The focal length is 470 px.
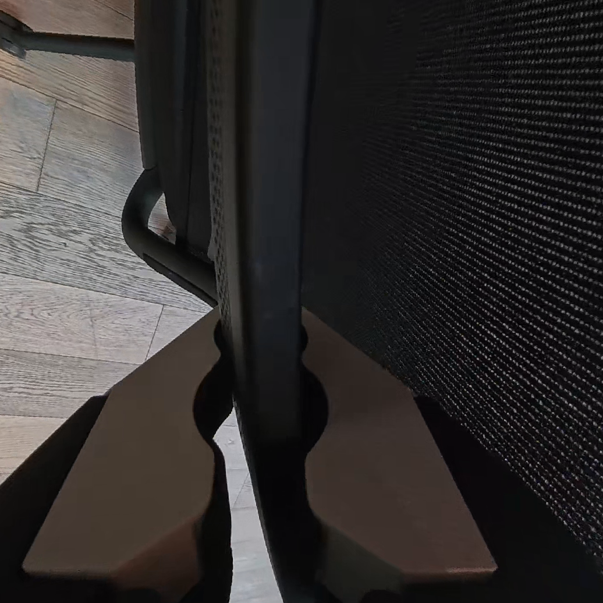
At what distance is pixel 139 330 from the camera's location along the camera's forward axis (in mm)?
1064

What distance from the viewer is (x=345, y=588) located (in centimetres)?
6.9

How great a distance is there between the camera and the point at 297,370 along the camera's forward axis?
8.8 centimetres

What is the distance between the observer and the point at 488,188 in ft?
0.499

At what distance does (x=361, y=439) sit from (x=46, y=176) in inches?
37.06

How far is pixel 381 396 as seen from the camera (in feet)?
0.315

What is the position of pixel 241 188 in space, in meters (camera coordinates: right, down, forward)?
(-0.010, -0.017, 0.073)

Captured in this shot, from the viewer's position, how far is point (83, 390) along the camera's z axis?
1.047m

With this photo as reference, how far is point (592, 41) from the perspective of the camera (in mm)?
131

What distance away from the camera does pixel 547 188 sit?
0.441 feet

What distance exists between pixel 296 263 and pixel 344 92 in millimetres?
169

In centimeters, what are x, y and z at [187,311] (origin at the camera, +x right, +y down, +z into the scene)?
(-27.9, 2.9, 110.9)

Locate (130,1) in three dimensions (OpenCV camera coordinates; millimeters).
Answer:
(-295, -500, 828)

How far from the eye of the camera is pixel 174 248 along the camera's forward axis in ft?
1.384
